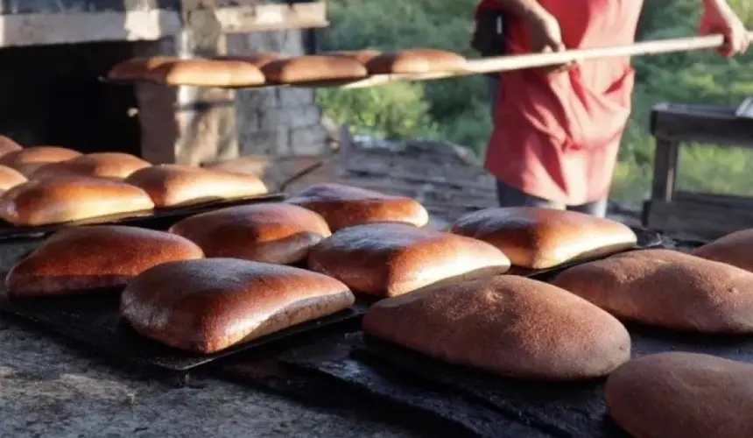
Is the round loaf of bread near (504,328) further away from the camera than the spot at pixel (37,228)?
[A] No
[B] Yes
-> A
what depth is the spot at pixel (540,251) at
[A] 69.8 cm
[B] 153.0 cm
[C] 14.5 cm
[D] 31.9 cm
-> B
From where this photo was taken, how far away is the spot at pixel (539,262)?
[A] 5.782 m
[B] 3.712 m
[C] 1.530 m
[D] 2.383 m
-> C
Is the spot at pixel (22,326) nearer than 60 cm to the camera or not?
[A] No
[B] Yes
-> A
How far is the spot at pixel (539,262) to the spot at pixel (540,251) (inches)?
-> 0.4 in.
